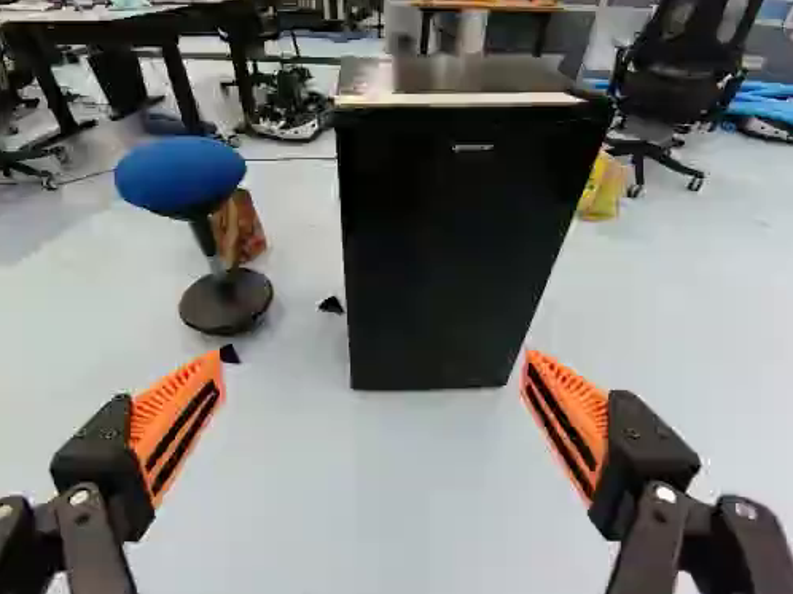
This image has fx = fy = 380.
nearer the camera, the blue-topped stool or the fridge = The fridge.
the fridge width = 450mm.
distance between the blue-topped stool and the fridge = 678mm.
